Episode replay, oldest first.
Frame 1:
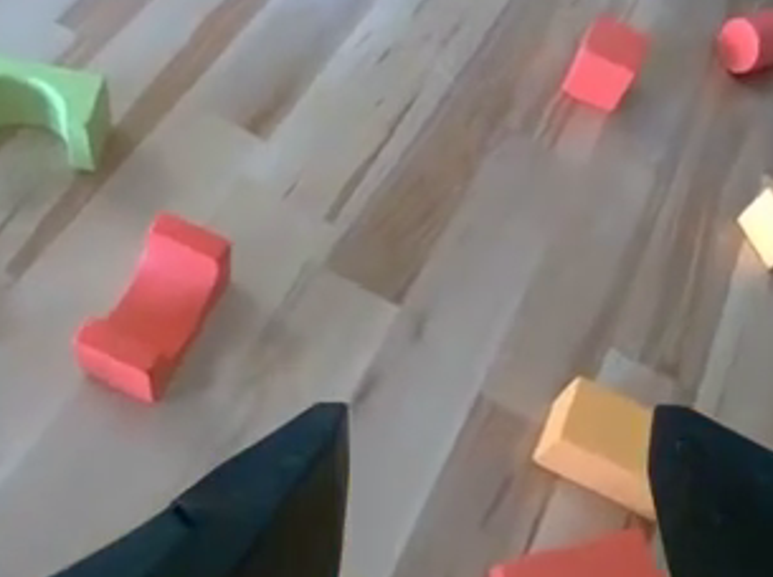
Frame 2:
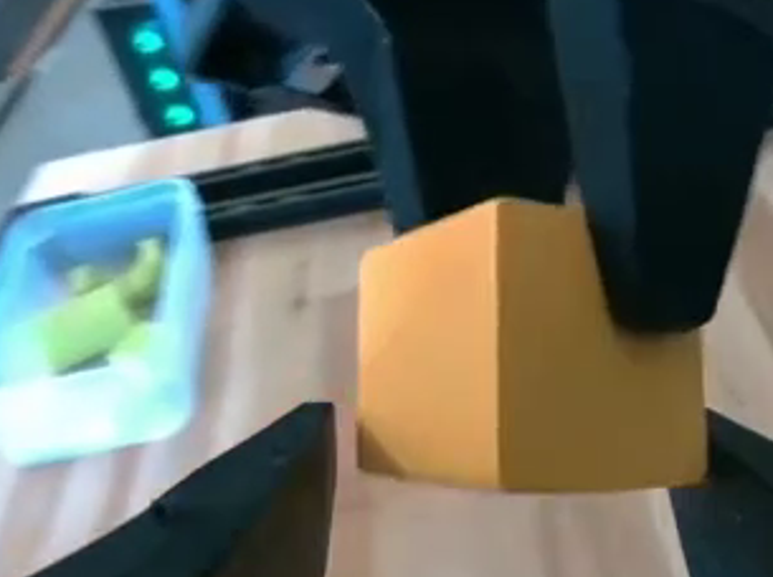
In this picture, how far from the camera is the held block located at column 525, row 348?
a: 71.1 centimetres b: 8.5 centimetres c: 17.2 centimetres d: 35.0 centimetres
b
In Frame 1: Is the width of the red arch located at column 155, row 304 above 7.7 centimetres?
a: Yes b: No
b
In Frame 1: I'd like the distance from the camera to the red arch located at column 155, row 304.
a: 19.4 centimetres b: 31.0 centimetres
b
